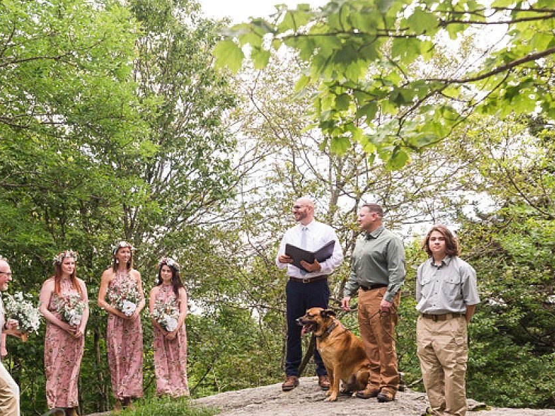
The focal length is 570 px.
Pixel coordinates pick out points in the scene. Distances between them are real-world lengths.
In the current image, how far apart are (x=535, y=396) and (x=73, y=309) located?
8.16 m

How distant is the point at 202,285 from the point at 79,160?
182 inches

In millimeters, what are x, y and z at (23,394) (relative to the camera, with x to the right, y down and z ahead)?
(-5330, 3926, 11593)

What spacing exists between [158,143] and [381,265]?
7.83 m

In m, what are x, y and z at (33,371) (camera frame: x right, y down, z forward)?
(-4.75, 3.19, 10.79)

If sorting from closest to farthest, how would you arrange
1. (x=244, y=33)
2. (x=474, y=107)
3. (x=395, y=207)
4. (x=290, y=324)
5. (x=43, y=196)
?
(x=244, y=33), (x=474, y=107), (x=290, y=324), (x=43, y=196), (x=395, y=207)

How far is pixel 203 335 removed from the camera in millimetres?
12463

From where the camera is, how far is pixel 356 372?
661 centimetres

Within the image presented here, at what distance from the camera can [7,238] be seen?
9.18 meters

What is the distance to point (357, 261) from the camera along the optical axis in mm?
6501

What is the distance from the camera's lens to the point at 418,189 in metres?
12.4

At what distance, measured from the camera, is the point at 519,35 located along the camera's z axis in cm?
384

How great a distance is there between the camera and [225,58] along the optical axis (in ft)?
8.68

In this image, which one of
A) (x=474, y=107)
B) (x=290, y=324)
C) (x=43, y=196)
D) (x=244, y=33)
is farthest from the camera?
(x=43, y=196)

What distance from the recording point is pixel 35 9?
8720mm

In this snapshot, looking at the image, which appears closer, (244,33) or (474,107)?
(244,33)

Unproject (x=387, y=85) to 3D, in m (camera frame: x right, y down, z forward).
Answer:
(0.61, -0.69, 3.27)

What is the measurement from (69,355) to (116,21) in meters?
5.76

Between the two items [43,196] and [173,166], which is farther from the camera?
[173,166]

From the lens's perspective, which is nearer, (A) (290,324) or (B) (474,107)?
(B) (474,107)

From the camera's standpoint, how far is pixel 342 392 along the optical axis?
6722 mm

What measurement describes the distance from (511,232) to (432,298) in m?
7.07

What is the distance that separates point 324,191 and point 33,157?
20.5 feet
